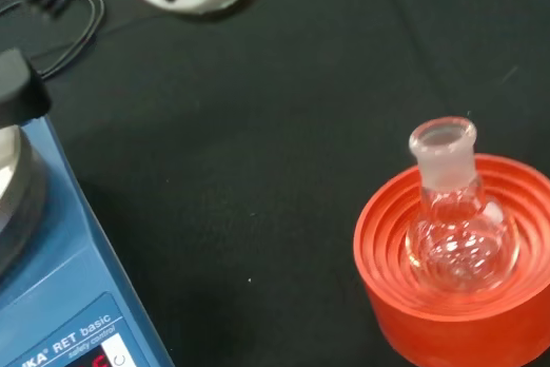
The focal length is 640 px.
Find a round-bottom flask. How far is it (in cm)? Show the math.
Pixel: (459, 229)
Edges: (418, 127), (476, 291)
Apparent span = √((476 − 418)² + (291 − 127)²) = 174 px
Actual span ≈ 7.6 cm
Distance from the camera = focal length × actual span ÷ apparent span = 640 × 7.6 ÷ 174 = 28.0 cm
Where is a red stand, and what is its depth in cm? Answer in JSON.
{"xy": [466, 300], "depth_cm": 28.1}
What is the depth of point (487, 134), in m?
0.381
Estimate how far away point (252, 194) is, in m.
0.394
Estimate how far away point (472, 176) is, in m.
0.264
